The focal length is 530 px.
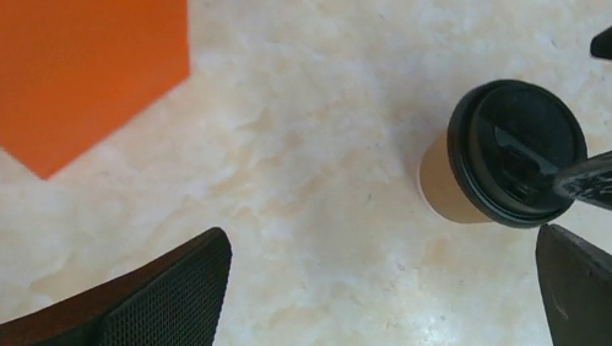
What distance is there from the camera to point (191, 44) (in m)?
0.38

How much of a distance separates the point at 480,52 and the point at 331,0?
127mm

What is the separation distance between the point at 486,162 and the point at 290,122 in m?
0.15

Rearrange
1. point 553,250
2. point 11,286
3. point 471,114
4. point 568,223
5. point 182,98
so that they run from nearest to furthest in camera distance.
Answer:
point 553,250, point 471,114, point 11,286, point 182,98, point 568,223

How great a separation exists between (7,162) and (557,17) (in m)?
0.43

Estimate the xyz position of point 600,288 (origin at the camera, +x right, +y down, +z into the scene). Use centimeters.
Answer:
(5.8, 2.3, 9.8)

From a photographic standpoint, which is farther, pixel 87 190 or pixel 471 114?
pixel 87 190

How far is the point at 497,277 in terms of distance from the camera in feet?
1.23

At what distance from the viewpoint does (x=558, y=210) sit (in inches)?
11.28

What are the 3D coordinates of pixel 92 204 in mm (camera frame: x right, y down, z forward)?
(-127, 19, 340)

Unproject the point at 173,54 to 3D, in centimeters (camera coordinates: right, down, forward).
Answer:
(-7.5, -6.8, 31.9)

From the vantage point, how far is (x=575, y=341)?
0.11 m

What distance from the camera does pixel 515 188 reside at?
0.28m

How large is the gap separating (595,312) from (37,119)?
256mm

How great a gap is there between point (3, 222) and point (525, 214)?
0.982 feet

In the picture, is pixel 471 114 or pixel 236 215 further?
pixel 236 215

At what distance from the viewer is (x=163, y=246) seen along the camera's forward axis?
0.34 m

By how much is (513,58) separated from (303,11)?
0.581 feet

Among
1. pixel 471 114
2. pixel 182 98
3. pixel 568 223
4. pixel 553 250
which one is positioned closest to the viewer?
pixel 553 250

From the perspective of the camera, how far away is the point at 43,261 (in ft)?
1.08

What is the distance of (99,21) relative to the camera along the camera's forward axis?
0.24 meters

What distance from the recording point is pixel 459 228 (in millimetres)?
378

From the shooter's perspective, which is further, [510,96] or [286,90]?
[286,90]
